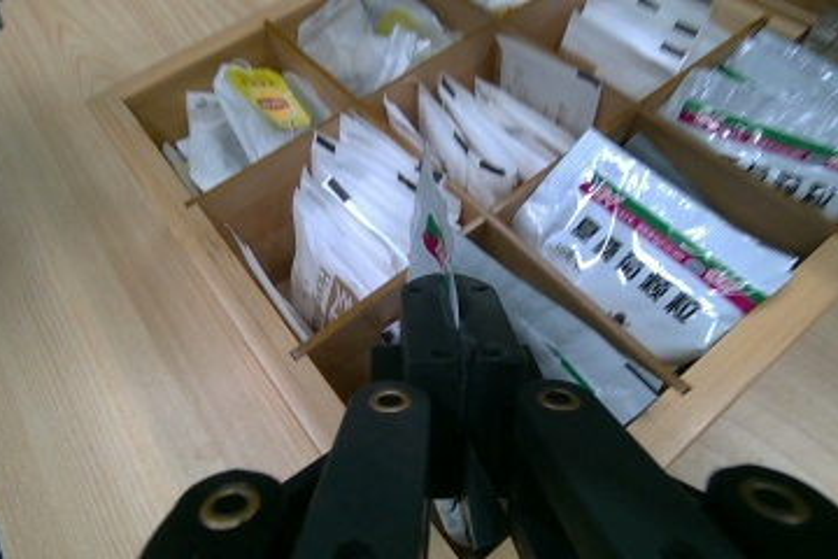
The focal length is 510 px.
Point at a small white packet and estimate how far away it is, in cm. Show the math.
Position in the image: (676, 273)
Opposite edges: (557, 167), (738, 318)
Size in pixels = √((738 − 557)² + (318 − 167)²) = 236 px
True size ≈ 6.6 cm
Distance = focal length × true size / size in pixels = 510 × 6.6 / 236 = 14.3 cm
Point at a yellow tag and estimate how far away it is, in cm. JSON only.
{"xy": [257, 82], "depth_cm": 20.6}
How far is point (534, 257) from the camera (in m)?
0.147
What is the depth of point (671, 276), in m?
0.140
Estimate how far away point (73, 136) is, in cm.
29.8
